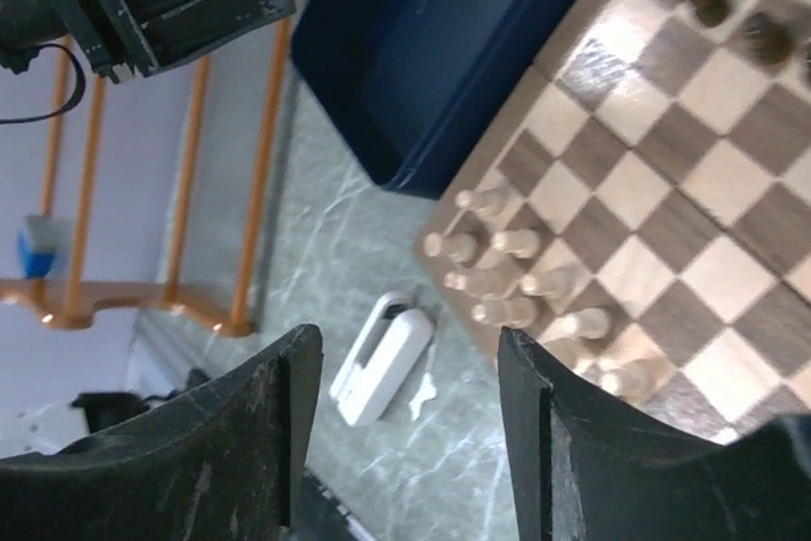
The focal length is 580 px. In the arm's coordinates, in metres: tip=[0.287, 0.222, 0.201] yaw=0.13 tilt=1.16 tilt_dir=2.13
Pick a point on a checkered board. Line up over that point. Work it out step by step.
Checkered board: at (766, 234)
Going straight down, the gripper lands at: (669, 332)
Error right in the image ~ 0.044 m
Error up in the image ~ 0.042 m
Image right, in the arm's axes = (cos(yaw), sin(yaw)) = (cos(0.13), sin(0.13)) = (0.992, 0.130)
Image up, in the arm's axes = (-sin(yaw), cos(yaw)) = (-0.130, 0.992)
Move = error right * image right + error up * image up = 0.044 * (0.992, 0.130) + 0.042 * (-0.130, 0.992) = (0.038, 0.047) m
New position = tip + move = (0.287, 0.222) + (0.038, 0.047) = (0.325, 0.269) m
Length of the move = sqrt(0.038**2 + 0.047**2) = 0.060 m
Lined up to begin with (within 0.02 m)? 0.060 >= 0.02, so no
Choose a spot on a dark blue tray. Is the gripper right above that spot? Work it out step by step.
Dark blue tray: at (427, 24)
Going straight down, the gripper lands at: (669, 332)
Error right in the image ~ -0.175 m
Error up in the image ~ 0.227 m
Image right, in the arm's axes = (cos(yaw), sin(yaw)) = (cos(0.13), sin(0.13)) = (0.992, 0.130)
Image up, in the arm's axes = (-sin(yaw), cos(yaw)) = (-0.130, 0.992)
Move = error right * image right + error up * image up = -0.175 * (0.992, 0.130) + 0.227 * (-0.130, 0.992) = (-0.203, 0.202) m
New position = tip + move = (0.287, 0.222) + (-0.203, 0.202) = (0.084, 0.424) m
Length of the move = sqrt((-0.203)**2 + 0.202**2) = 0.286 m
Lined up (within 0.02 m)? 0.286 >= 0.02, so no
